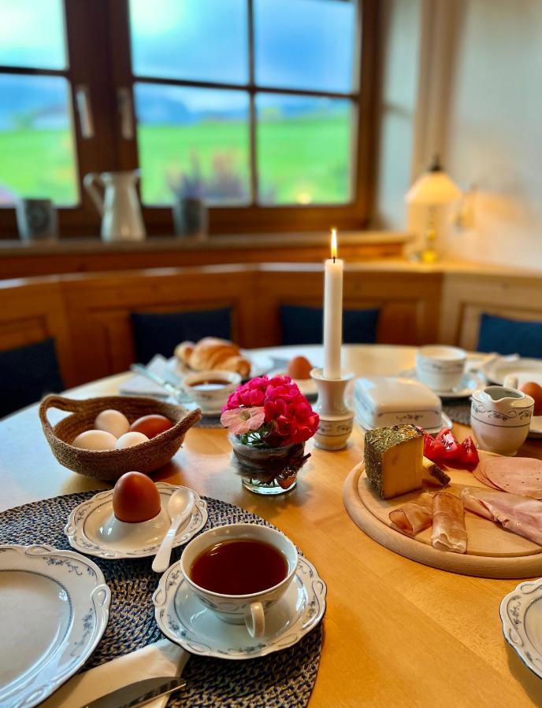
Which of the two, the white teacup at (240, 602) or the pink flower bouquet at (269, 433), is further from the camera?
pink flower bouquet
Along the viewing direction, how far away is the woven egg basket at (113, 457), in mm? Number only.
854
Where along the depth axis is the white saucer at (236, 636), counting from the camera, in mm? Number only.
651
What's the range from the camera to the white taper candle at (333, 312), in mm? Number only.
930
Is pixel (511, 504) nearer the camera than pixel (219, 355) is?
yes
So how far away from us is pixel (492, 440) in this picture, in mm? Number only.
944
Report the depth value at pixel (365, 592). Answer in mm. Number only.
718
